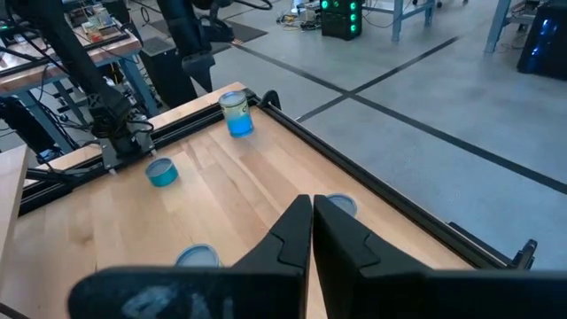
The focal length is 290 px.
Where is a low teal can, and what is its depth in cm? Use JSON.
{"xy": [162, 174], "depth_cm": 62.8}
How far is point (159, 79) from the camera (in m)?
2.449
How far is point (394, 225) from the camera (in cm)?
46.7
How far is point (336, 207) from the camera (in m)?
0.088
